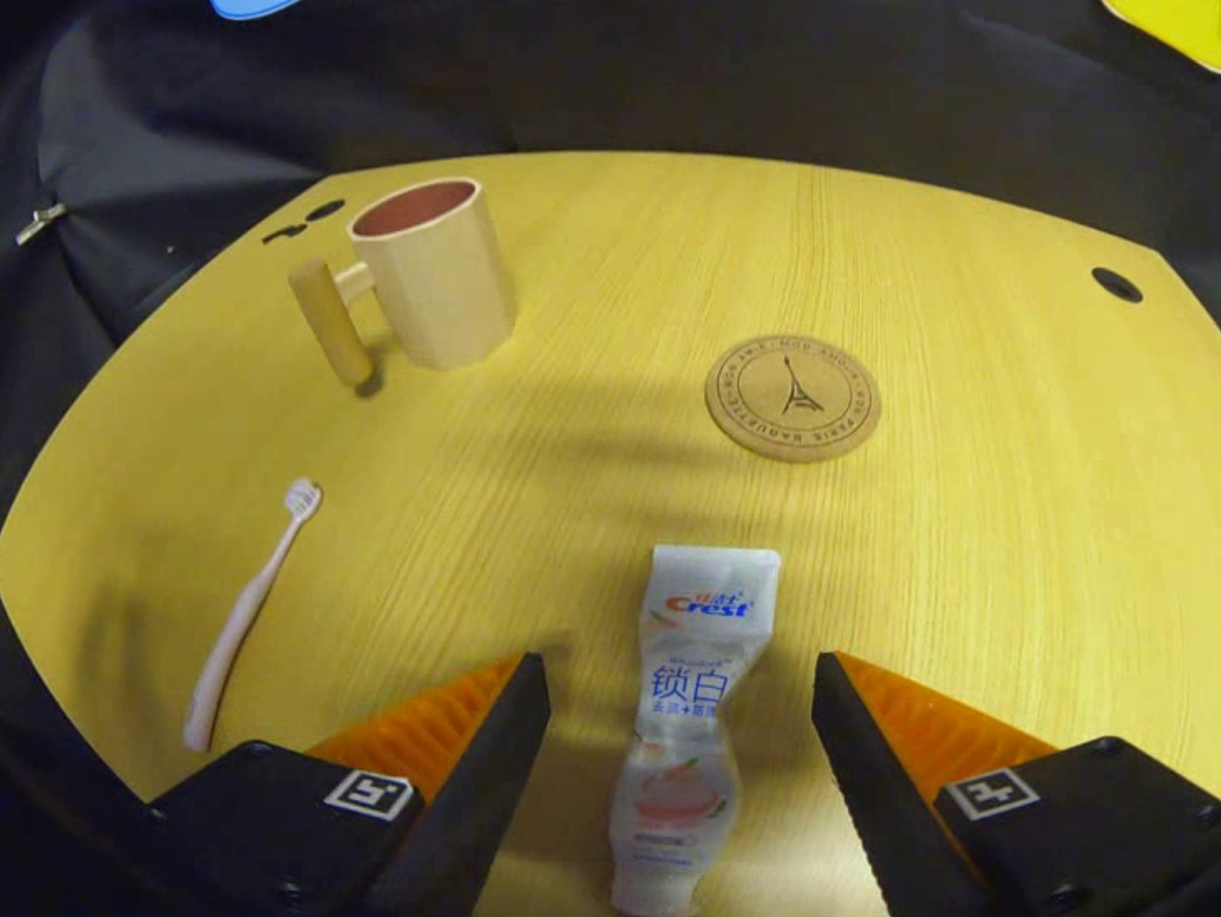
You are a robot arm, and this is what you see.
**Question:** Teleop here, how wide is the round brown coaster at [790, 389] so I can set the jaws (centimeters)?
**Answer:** approx. 9.0 cm

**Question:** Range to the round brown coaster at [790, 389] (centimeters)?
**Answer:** approx. 27.4 cm

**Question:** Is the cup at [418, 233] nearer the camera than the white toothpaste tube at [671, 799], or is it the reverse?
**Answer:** the white toothpaste tube

